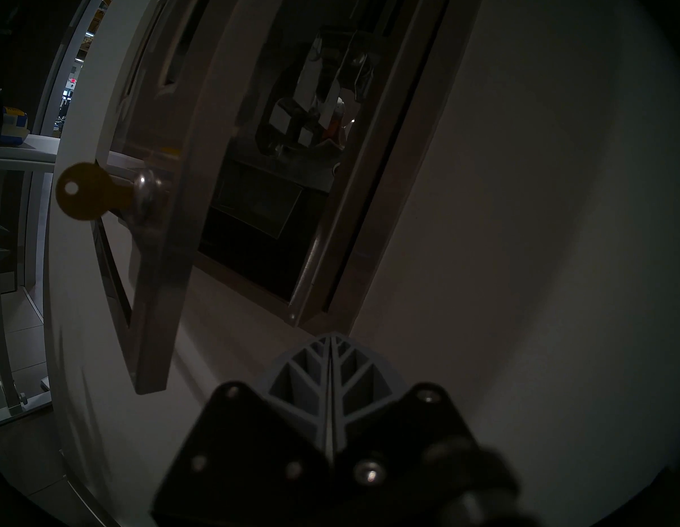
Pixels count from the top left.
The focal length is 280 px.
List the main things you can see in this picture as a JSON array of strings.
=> ["gripper", "key", "lock", "metal-framed door", "pale wall or panel", "tiled floor"]
For this image, determine the depth of the point at (348, 148). Measure in centimetres. No need to be exact. Answer in JSON.
=> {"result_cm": 16}
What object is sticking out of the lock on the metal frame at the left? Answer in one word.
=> Key
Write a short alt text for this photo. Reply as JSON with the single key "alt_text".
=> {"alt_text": "A robot gripper in front of an open metal-framed door with a yellowish key in its lock, in a dim room"}
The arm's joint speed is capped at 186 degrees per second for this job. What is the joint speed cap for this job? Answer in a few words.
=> 186 degrees per second
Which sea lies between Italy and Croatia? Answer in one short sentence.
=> The Adriatic Sea lies between Italy and Croatia.
